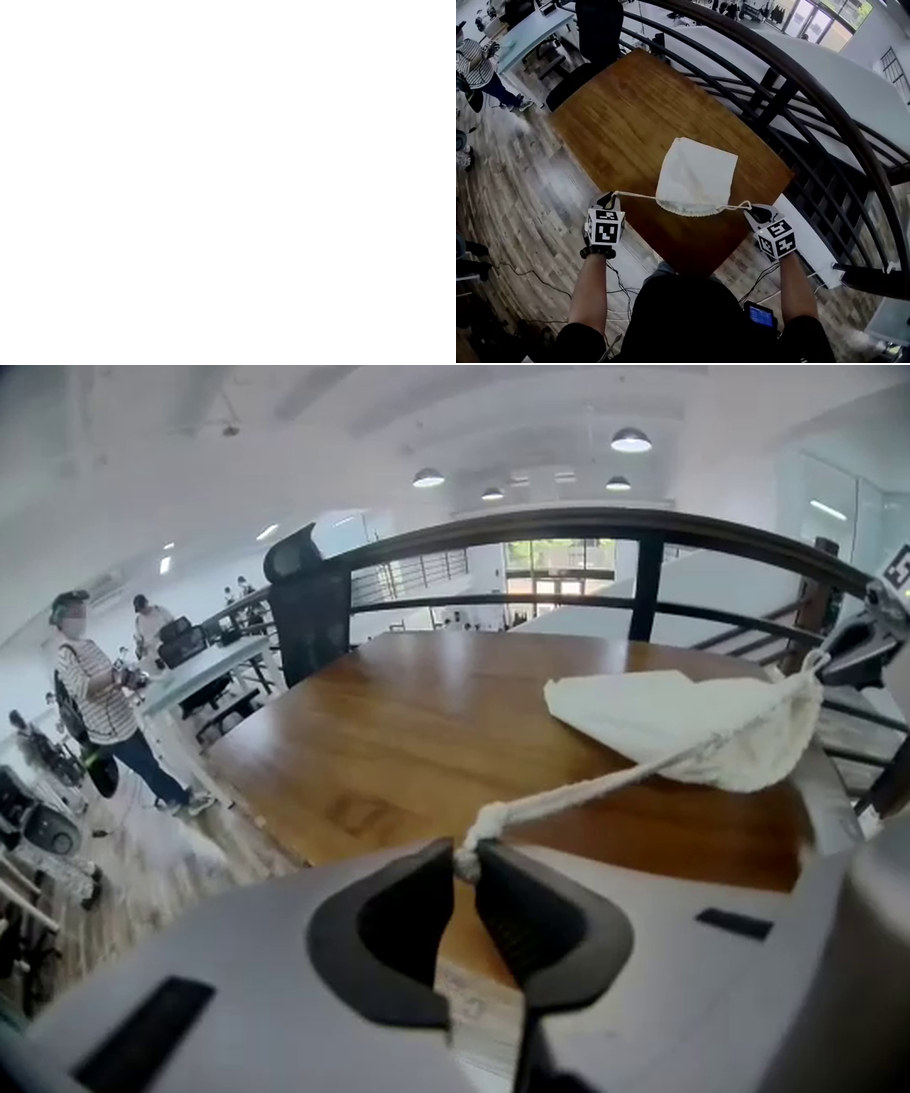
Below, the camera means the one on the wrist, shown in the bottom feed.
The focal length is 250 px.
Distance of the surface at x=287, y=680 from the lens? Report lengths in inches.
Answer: 38.8 in
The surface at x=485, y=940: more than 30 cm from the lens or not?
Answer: no
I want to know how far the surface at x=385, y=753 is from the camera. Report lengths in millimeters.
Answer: 315 mm
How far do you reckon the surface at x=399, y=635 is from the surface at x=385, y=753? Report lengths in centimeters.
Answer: 48.2 cm
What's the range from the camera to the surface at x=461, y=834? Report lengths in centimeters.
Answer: 22.0 cm
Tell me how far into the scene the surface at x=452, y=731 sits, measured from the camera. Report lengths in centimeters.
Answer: 33.2 cm
